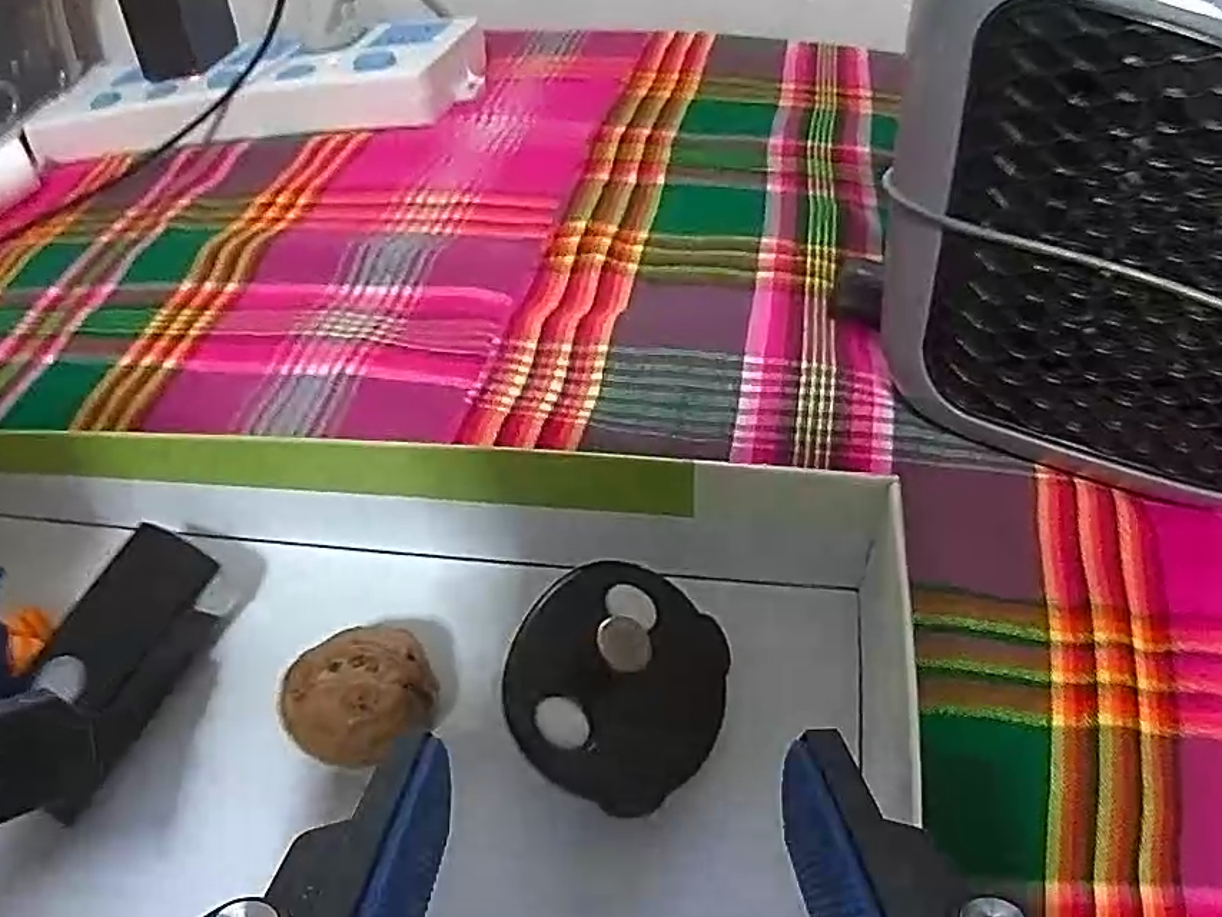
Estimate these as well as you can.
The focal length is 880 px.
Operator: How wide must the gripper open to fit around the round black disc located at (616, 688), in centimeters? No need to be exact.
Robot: 4 cm
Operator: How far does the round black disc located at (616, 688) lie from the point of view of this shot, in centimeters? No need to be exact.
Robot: 15 cm
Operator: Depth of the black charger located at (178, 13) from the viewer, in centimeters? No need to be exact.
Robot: 33 cm
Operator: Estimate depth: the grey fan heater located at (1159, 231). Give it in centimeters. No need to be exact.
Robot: 14 cm
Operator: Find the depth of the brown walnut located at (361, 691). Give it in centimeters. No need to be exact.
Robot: 15 cm
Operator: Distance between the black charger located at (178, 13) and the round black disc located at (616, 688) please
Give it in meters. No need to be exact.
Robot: 0.39 m
